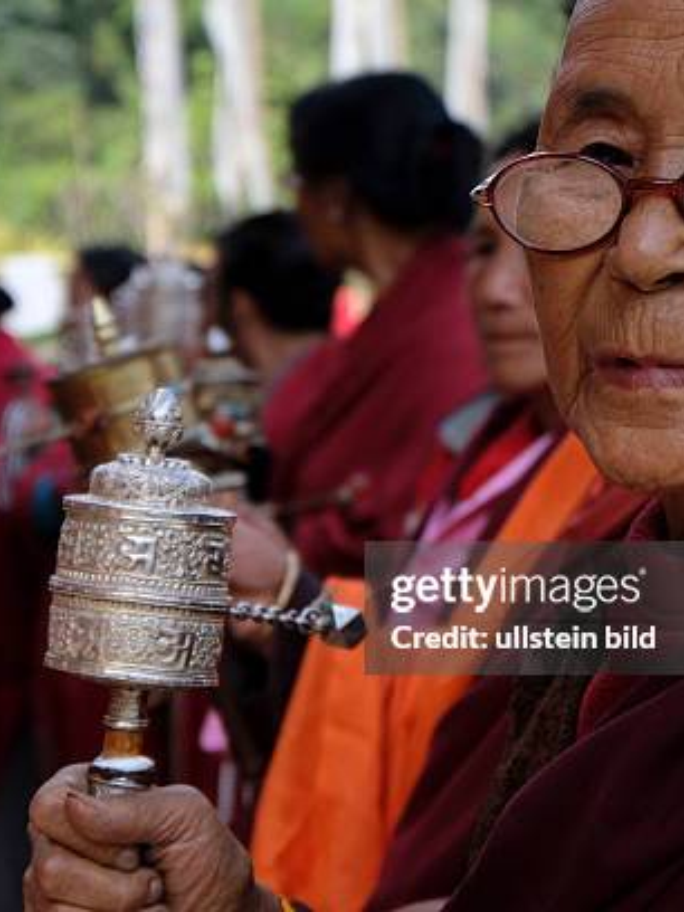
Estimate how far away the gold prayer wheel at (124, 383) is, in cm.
217.0
